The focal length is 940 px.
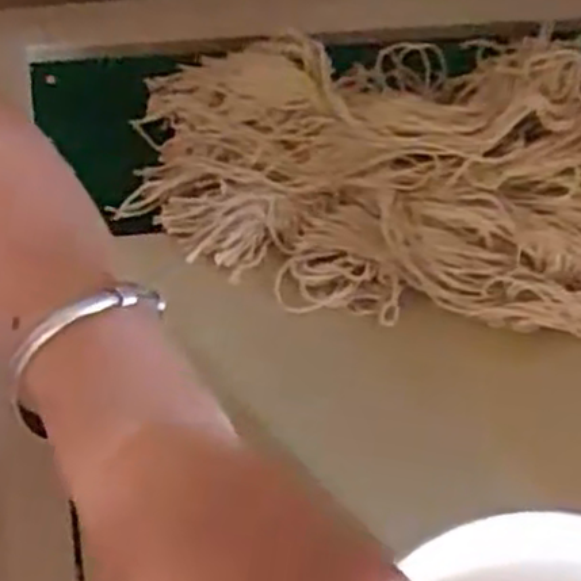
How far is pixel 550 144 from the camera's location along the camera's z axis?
1.733ft

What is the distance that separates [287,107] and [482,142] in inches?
4.15

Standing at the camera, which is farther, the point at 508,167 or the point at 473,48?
the point at 473,48

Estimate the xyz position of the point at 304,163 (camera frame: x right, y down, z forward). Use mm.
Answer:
(6, -68, 513)

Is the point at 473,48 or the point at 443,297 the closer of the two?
the point at 443,297

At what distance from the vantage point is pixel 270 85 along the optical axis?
531 mm

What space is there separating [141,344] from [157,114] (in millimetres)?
293

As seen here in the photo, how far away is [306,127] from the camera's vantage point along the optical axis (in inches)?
20.38

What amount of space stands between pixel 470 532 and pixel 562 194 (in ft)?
0.863

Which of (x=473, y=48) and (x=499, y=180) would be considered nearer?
(x=499, y=180)

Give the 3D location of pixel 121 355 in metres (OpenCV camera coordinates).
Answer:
(-0.053, 0.020, 0.287)

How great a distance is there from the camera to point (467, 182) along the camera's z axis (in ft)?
1.685

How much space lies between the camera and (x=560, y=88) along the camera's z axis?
53.7 centimetres

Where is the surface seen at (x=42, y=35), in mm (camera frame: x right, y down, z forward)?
(-154, -158, 578)

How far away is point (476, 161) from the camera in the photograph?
0.516 metres

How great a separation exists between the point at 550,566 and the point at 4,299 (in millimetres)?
218

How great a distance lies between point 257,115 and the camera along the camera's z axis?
0.524 metres

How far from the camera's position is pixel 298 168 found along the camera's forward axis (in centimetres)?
51.3

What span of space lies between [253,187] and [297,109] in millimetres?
52

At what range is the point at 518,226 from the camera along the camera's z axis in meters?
0.503

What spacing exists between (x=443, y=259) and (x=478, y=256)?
0.018 meters
